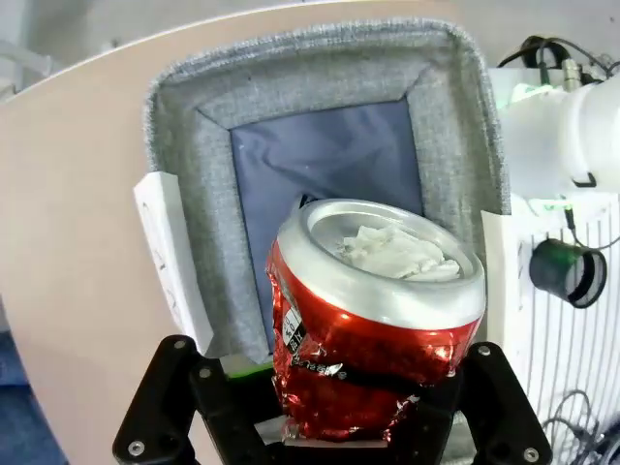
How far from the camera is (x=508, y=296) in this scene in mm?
210

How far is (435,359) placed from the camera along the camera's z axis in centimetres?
8.3

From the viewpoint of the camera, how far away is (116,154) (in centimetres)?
30.8

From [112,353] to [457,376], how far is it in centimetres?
37.0

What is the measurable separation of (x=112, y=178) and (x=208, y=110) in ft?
0.429

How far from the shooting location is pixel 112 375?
34.1cm

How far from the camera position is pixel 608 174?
0.234 metres

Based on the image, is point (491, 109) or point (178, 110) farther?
point (178, 110)

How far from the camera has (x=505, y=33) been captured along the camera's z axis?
1.916 ft

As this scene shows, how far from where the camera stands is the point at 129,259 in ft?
1.054

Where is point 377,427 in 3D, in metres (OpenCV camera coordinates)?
(0.018, 0.052, 0.085)

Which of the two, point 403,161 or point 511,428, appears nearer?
point 511,428

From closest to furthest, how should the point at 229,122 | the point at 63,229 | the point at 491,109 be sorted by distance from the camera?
the point at 491,109
the point at 229,122
the point at 63,229

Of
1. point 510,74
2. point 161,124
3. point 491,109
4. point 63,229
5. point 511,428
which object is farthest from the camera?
point 510,74

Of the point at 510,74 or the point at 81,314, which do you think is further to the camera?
the point at 510,74

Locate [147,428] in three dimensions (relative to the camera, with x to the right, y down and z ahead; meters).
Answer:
(-0.044, 0.051, 0.078)

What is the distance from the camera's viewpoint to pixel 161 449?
0.072 metres

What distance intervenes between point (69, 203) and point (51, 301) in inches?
4.82

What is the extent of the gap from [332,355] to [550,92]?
388mm

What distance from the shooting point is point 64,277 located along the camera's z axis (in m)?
0.327

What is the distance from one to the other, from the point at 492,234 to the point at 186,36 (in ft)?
1.056

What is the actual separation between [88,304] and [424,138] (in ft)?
1.249

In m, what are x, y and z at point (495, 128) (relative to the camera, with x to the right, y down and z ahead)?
(0.116, -0.068, 0.191)
